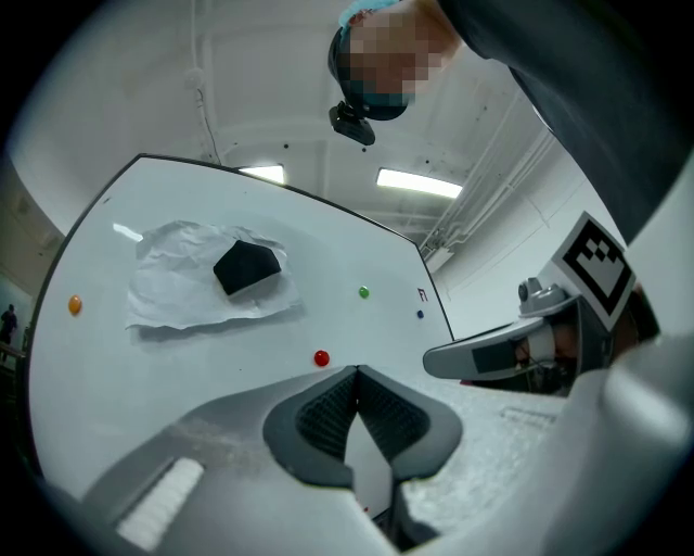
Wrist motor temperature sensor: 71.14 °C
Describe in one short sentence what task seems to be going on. A gripper seems to be handling or about to handle small items on a white board.
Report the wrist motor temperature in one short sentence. The wrist motor temperature is 71.14 °C.
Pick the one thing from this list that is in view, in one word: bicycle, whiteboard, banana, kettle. Whiteboard
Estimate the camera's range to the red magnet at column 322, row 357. 0.9 feet
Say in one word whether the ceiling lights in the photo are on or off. On
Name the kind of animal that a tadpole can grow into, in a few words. A frog or toad
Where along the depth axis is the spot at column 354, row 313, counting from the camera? 1.3 feet
